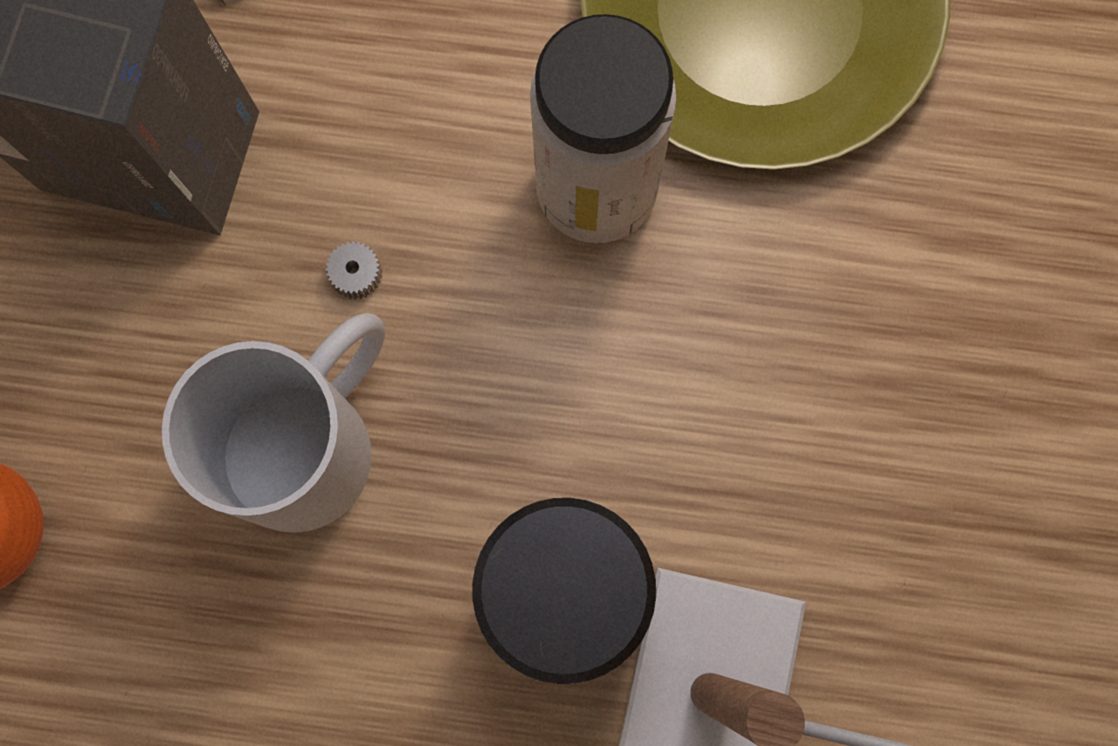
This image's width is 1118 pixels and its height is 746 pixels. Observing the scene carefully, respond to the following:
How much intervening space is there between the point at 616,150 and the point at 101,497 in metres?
0.306

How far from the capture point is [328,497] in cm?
60.7

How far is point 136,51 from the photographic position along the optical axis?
1.788ft

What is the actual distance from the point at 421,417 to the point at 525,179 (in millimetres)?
131

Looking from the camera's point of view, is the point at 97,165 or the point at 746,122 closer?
the point at 97,165

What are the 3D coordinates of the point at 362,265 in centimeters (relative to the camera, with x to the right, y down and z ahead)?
(-9.6, -5.2, 67.2)

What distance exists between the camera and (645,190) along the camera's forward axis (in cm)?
62.5

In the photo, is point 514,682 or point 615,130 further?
point 514,682

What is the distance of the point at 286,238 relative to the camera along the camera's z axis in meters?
0.688

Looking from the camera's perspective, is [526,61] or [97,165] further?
[526,61]

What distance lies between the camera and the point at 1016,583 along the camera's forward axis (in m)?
0.655

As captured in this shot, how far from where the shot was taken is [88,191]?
2.191 feet

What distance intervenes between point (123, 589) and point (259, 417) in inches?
4.07

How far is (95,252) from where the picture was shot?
0.688 m

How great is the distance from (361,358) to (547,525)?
144mm

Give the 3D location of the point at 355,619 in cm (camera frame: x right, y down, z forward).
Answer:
(-9.7, 11.7, 65.4)

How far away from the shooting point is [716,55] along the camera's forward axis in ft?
2.299
